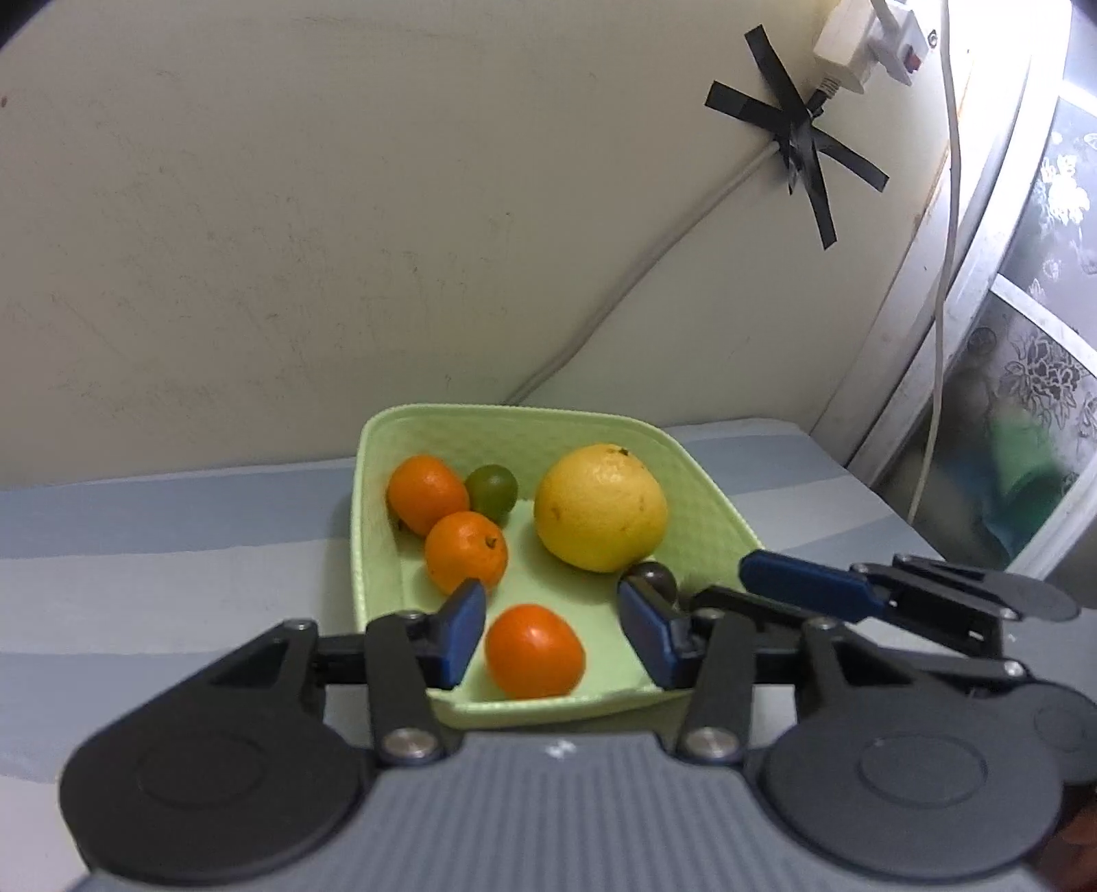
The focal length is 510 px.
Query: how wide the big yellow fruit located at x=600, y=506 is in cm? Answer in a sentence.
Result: Edge to edge, the big yellow fruit located at x=600, y=506 spans 6.3 cm.
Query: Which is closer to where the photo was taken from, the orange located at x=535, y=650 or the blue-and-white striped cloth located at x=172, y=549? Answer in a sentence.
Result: Between the orange located at x=535, y=650 and the blue-and-white striped cloth located at x=172, y=549, the one more in the foreground is the orange.
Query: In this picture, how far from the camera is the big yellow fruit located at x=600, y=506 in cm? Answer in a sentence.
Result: The estimated depth of the big yellow fruit located at x=600, y=506 from the camera is 23.4 cm.
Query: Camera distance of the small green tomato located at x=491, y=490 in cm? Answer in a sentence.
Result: In camera coordinates, the small green tomato located at x=491, y=490 has a depth of 26.4 cm.
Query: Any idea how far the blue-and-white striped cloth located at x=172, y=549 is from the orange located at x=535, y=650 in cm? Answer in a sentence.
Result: The segment joining the blue-and-white striped cloth located at x=172, y=549 and the orange located at x=535, y=650 has a length of 19.0 cm.
